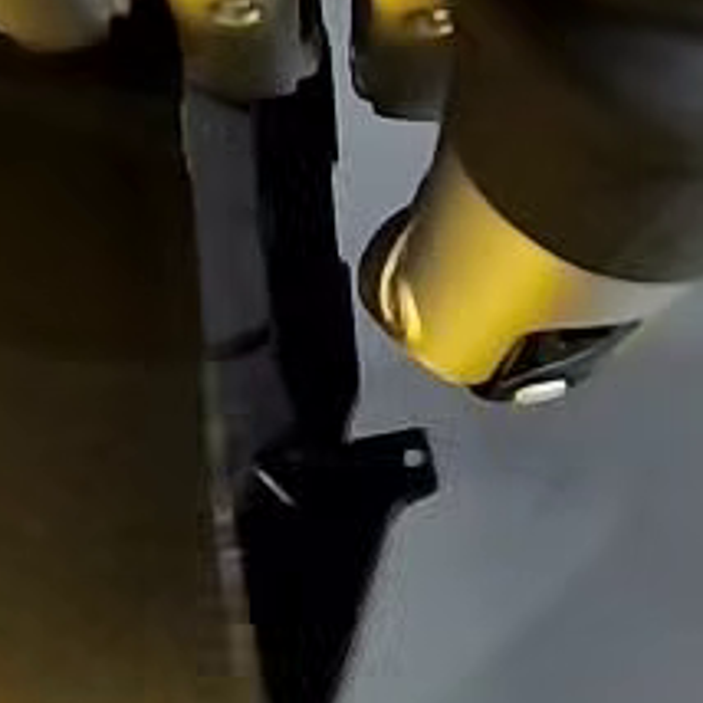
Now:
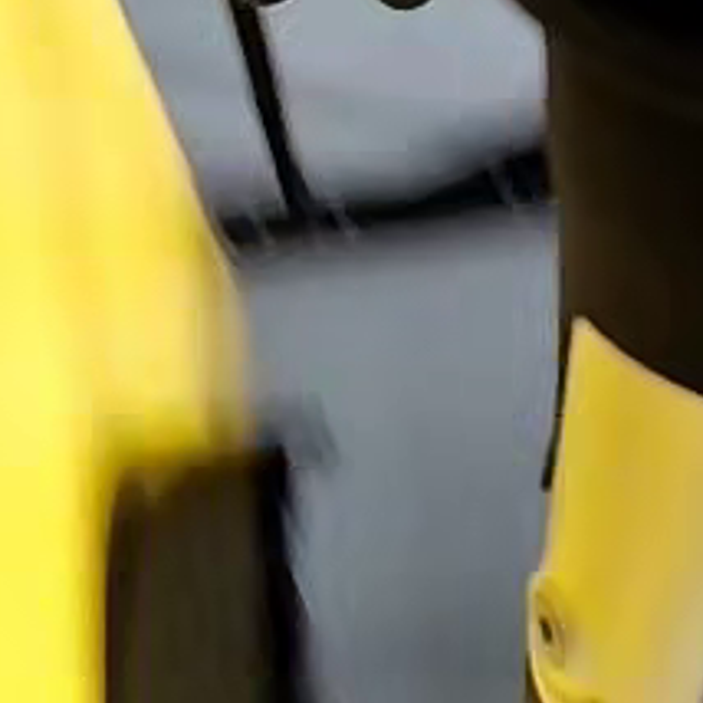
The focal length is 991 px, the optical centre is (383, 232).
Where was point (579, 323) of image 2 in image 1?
on the gripper
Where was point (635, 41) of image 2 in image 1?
on the gripper
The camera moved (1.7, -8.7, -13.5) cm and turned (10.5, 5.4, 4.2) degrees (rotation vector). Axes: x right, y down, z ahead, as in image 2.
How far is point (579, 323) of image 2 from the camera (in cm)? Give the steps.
Match in image 1: it moves with the camera, so can't triangulate
Depth by eye ≈ 9.1 cm
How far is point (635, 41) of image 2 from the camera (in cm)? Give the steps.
Match in image 1: it moves with the camera, so can't triangulate
Depth by eye ≈ 5.8 cm
